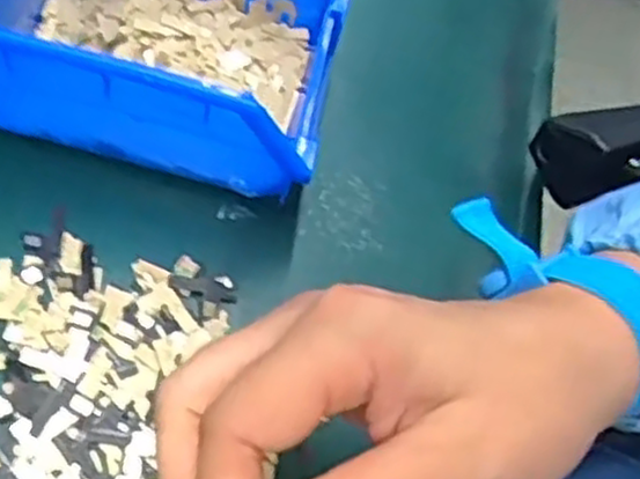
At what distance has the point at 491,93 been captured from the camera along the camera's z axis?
1.297 feet

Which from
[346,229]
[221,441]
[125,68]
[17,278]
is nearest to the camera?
[221,441]

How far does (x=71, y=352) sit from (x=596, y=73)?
1.39 m

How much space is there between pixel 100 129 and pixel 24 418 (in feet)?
0.36

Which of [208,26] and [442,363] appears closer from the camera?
[442,363]

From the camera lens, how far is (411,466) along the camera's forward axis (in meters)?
0.20

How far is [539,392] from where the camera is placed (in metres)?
0.21

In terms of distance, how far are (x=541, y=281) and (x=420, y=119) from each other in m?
0.14

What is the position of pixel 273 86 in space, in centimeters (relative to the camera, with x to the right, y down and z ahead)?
(-2.0, -6.5, 34.9)

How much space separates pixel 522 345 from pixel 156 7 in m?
0.21

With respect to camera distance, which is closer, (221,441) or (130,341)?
(221,441)

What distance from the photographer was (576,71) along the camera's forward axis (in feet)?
4.95

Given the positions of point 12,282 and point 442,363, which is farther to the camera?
point 12,282

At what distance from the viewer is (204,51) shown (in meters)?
0.34

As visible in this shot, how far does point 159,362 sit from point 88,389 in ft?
0.09

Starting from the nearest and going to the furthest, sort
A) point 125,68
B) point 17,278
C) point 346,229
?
point 125,68 → point 17,278 → point 346,229

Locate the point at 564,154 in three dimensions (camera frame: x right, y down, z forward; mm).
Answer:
(92, -33, 336)

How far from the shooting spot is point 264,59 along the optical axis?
352 millimetres

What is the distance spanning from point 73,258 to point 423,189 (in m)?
0.15

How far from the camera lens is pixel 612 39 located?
1.51 m

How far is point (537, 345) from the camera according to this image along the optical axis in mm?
225

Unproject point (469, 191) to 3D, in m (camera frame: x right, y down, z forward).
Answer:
(0.061, -0.021, 0.364)

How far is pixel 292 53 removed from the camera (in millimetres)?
359
